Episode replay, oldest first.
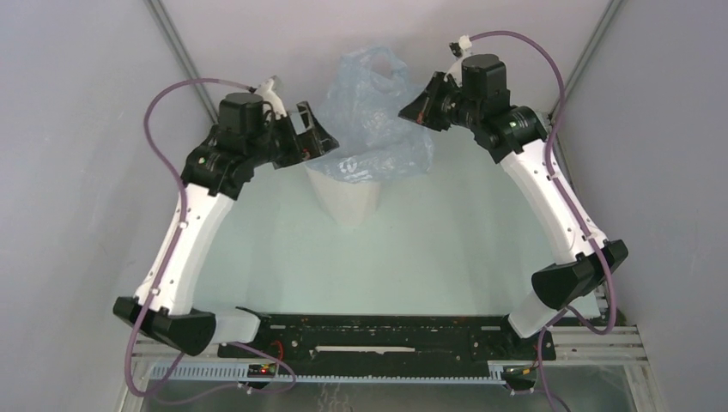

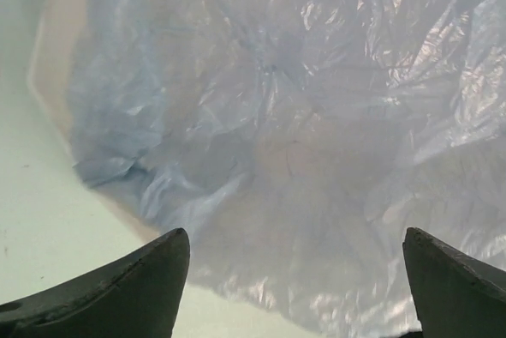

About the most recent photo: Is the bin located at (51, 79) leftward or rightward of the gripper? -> To bring the tool in line with the bin located at (51, 79), nudge it left.
